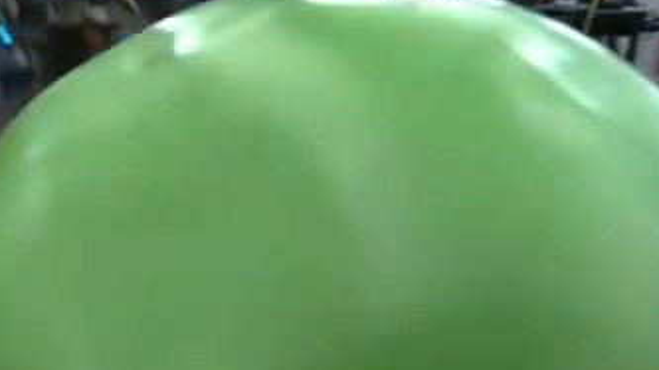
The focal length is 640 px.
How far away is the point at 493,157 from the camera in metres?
0.056

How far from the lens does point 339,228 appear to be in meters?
0.052

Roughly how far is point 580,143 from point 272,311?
31 millimetres

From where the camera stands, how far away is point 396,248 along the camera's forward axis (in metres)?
0.052

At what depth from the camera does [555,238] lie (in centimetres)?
5.4

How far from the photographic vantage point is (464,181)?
0.055 meters

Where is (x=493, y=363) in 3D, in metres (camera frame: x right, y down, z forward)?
(0.012, 0.014, 0.049)

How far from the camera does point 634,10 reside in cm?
439.8

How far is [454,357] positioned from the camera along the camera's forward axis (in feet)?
0.162

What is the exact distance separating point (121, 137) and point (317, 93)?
1.8 centimetres

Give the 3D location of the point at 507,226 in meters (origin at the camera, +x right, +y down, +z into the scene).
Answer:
(0.014, 0.003, 0.053)

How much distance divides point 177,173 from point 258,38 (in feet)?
0.054

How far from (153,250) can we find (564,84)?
0.133 feet

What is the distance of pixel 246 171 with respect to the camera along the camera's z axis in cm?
5.4

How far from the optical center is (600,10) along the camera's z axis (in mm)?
4459

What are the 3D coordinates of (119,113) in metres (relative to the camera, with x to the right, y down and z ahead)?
(-0.020, -0.007, 0.059)
